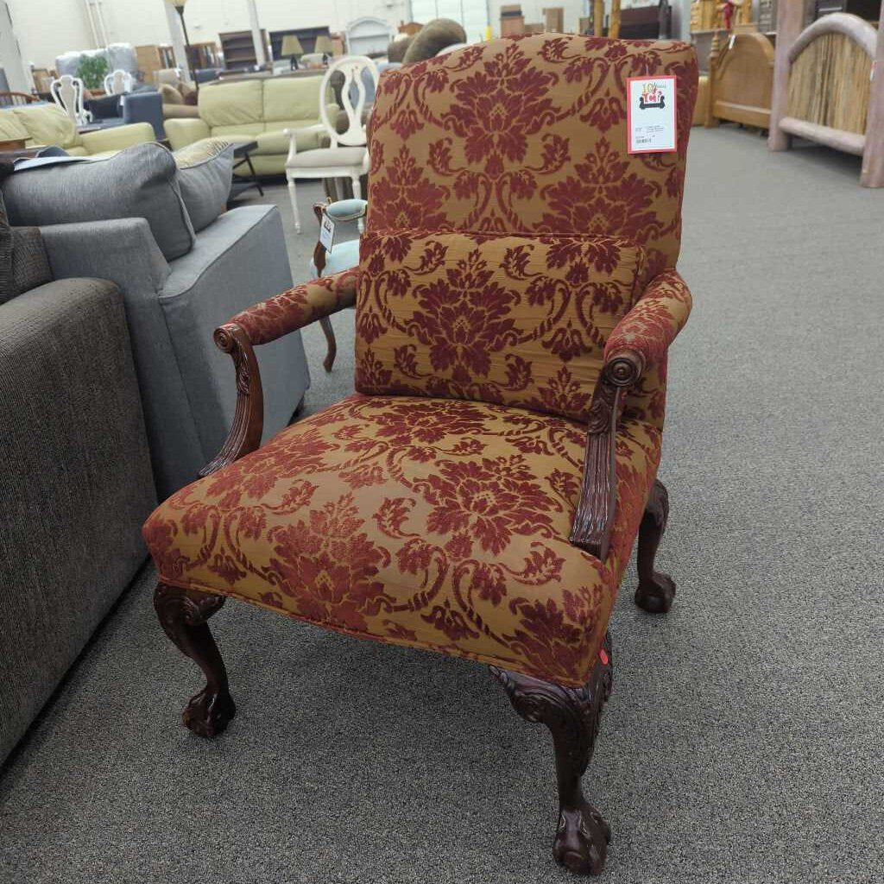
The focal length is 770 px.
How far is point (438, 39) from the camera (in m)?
4.39
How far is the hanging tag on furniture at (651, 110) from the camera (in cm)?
116.4
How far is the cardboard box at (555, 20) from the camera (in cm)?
982.8
